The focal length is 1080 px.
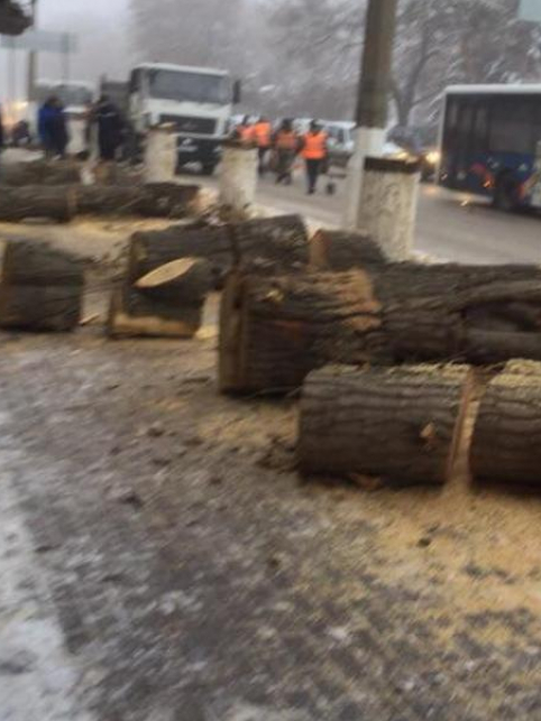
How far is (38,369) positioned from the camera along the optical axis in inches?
283

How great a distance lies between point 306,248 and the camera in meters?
8.18

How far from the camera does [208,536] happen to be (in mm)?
4539

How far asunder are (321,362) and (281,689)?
306 centimetres

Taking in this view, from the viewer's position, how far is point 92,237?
45.1 ft

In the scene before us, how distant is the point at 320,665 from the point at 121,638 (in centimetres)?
66

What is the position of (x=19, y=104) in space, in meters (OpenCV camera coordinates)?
(-11.25, -11.49, 48.10)

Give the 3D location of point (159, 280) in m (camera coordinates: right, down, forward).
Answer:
(-0.82, -0.59, 7.98)

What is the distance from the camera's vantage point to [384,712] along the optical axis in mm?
3244

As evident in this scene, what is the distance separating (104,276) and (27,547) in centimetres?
678

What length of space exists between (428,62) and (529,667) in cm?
5252

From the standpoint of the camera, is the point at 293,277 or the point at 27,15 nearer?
the point at 293,277

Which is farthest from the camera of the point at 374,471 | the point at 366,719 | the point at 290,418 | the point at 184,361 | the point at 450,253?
the point at 450,253

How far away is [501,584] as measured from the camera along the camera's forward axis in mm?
4128

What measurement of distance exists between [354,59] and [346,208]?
51.8 meters

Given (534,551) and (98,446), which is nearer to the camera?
(534,551)

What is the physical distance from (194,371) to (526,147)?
16409 mm

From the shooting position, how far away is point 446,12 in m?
46.0

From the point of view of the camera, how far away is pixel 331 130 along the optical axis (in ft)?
114

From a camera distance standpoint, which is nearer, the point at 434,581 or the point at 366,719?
the point at 366,719

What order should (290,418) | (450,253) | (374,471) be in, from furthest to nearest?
(450,253) → (290,418) → (374,471)

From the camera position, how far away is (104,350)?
307 inches

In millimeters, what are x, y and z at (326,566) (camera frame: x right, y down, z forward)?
(218, 800, 4251)
